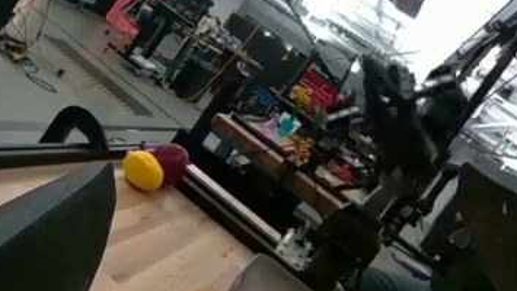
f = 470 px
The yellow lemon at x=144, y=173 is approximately 56 mm in width.
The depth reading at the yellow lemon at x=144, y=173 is 693 mm.
